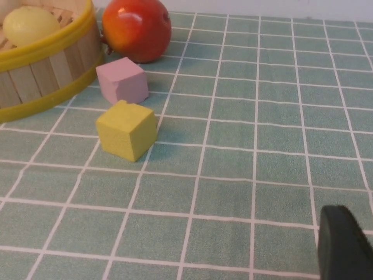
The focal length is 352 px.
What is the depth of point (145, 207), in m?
0.276
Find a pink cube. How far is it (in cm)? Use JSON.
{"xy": [122, 80], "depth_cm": 34.3}
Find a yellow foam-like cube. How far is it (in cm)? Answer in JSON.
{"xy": [126, 130], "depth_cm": 28.8}
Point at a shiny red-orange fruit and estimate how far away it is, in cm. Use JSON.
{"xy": [136, 30], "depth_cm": 38.2}
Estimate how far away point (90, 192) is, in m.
0.284
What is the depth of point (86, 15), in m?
0.371
